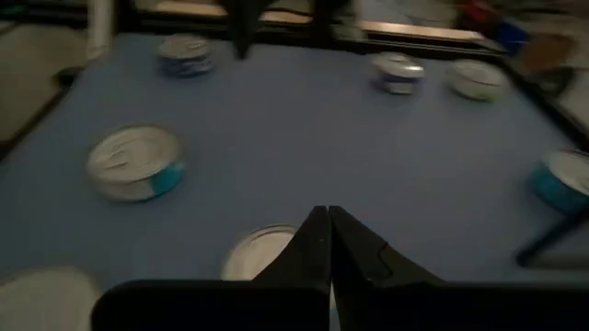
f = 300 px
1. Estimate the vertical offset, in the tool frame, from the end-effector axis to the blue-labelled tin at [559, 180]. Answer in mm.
73 mm down
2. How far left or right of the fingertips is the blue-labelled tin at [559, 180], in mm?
277 mm right
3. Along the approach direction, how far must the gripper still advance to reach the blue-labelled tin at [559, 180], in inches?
8.1 in
